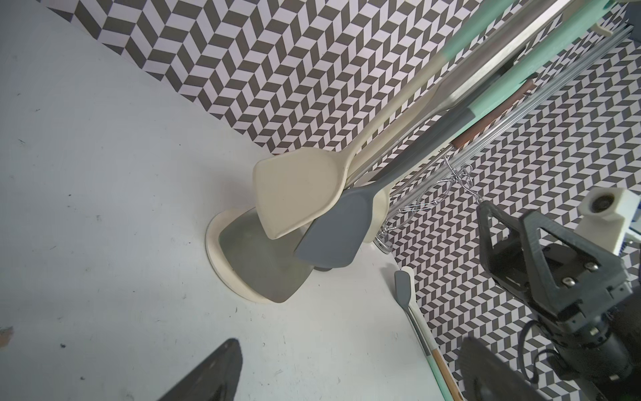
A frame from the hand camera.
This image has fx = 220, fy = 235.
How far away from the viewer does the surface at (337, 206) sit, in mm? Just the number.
227

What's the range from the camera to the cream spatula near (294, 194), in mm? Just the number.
214

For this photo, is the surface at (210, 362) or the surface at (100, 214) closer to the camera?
surface at (210, 362)

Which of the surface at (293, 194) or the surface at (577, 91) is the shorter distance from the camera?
surface at (293, 194)

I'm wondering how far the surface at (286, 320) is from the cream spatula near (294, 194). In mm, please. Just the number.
170

